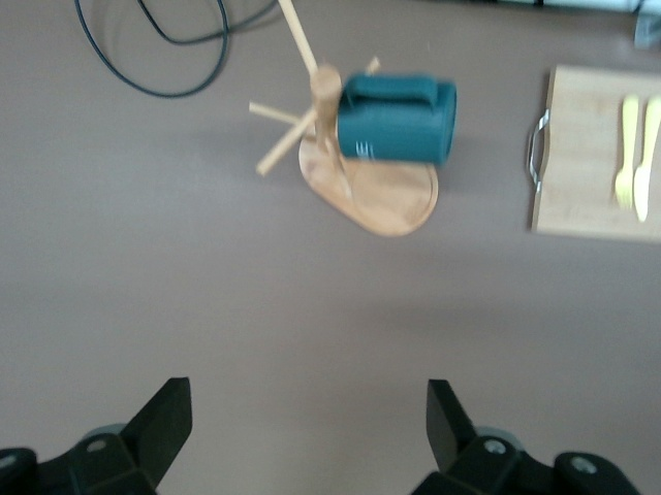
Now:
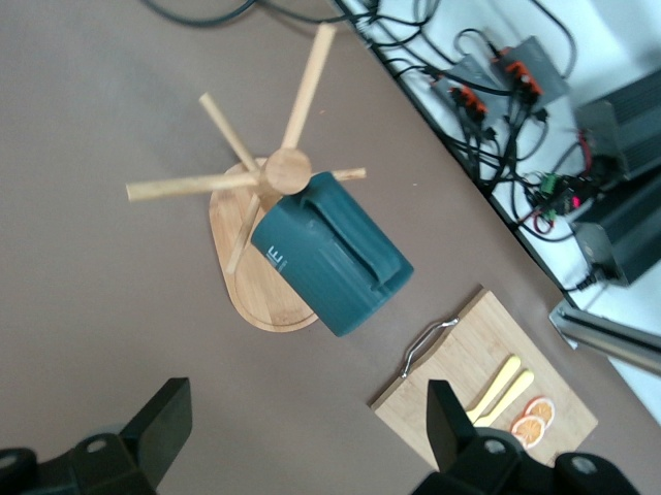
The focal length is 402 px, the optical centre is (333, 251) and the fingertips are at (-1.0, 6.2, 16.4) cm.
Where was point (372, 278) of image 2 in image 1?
[427, 107]
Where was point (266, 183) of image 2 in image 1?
[320, 101]
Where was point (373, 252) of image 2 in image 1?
[413, 90]
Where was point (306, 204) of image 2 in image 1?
[353, 100]
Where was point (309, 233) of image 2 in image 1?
[369, 117]
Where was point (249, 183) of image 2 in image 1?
[312, 117]
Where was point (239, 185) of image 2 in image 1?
[308, 119]
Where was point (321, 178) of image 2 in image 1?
[352, 77]
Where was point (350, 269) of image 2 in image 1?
[410, 116]
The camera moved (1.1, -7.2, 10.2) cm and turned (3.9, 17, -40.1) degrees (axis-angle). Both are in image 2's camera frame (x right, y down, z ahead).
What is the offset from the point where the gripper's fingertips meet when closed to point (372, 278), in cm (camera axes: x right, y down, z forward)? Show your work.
In image 1: (427, 107)
Lens distortion: small
With the camera's turn undone = (427, 107) rotated by (-3.9, -17, 40.1) degrees = (371, 191)
Parallax in y = 191 − 278 = -87 px
Pixels from centre = 191 − 251 = -60 px
Depth = (focal length × move down − pixels from centre × move ahead) / parallax = (402 × (-7.2) − (-60) × 10.2) / (-87) = (-2894.4 − (-612)) / (-87) = -2282.4 / (-87) = 26.2 cm
Right of the camera = (x − centre x) × depth / focal length = (372 − 333) × 26.2 / 402 = 2.5 cm
Down from the camera = (y − centre y) × depth / focal length = (278 − 251) × 26.2 / 402 = 1.8 cm
From the fingertips = (right, down, depth) − fingertips = (2.5, 1.8, 26.2) − (-1.0, 6.2, 16.4) = (3.5, -4.4, 9.8) cm
Between the fingers? no
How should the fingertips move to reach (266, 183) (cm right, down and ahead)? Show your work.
In image 1: (320, 101)
Lens distortion: small
With the camera's turn undone = (320, 101) rotated by (-3.9, -17, 40.1) degrees = (300, 114)
Parallax in y = 114 − 183 = -69 px
Pixels from centre = 114 − 251 = -137 px
Depth = (focal length × move down − pixels from centre × move ahead) / parallax = (402 × (-7.2) − (-137) × 10.2) / (-69) = (-2894.4 − (-1397.4)) / (-69) = -1497 / (-69) = 21.7 cm
Right of the camera = (x − centre x) × depth / focal length = (266 − 333) × 21.7 / 402 = -3.6 cm
Down from the camera = (y − centre y) × depth / focal length = (183 − 251) × 21.7 / 402 = -3.7 cm
From the fingertips = (right, down, depth) − fingertips = (-3.6, -3.7, 21.7) − (-1.0, 6.2, 16.4) = (-2.6, -9.9, 5.3) cm
Between the fingers? no
